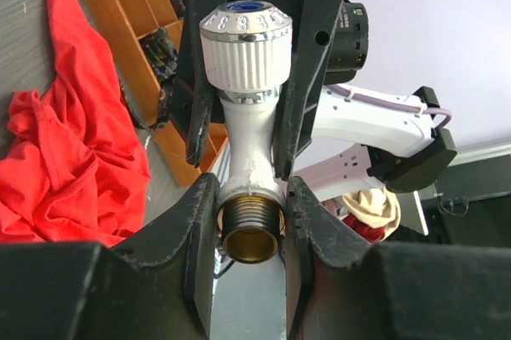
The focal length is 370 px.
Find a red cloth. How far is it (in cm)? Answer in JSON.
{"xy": [62, 192], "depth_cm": 36.5}
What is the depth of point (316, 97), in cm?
21.0
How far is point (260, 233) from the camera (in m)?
0.130
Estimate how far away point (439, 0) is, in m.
0.705
